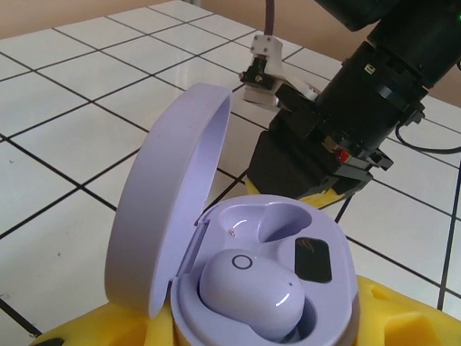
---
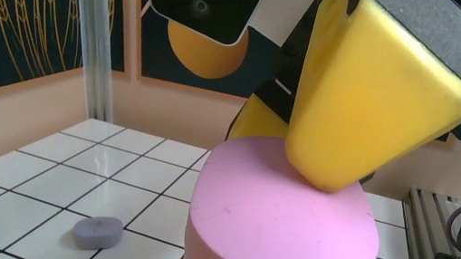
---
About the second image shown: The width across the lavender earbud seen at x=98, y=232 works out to 42 millimeters.
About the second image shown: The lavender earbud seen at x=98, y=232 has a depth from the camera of 449 millimeters.
